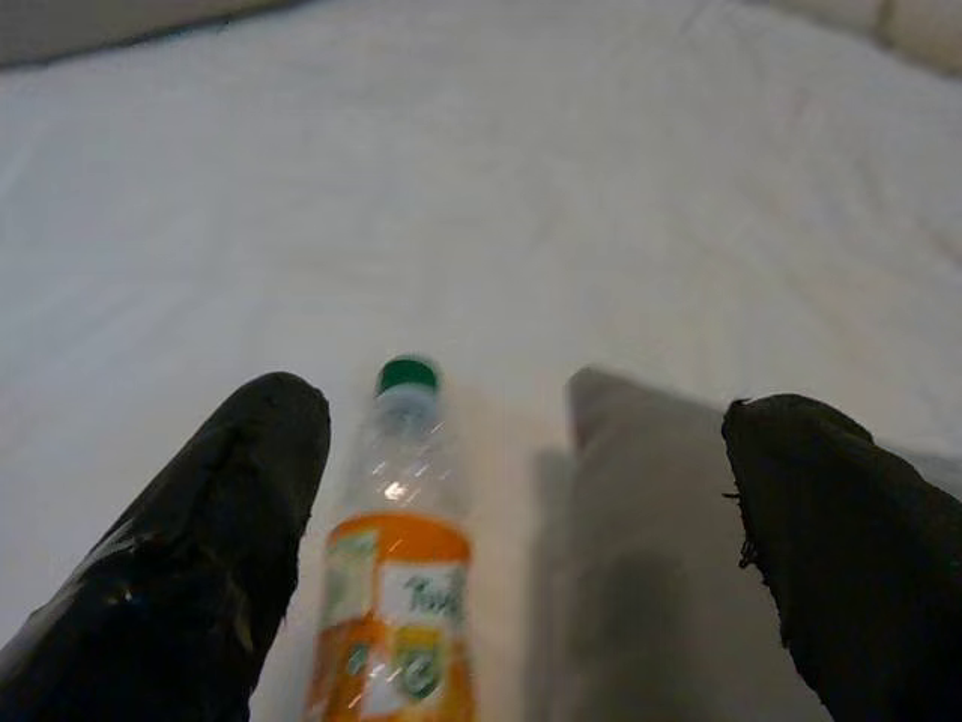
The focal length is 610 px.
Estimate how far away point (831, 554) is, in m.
0.07
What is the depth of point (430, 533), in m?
0.21
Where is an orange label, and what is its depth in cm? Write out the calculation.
Pixel: (393, 646)
Opposite edges: (322, 618), (463, 618)
Span in pixels = 463 − 322 = 141 px
True span ≈ 4.4 cm
Distance = focal length × true span / span in pixels = 610 × 4.4 / 141 = 19.0 cm
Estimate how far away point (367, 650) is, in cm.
17.6
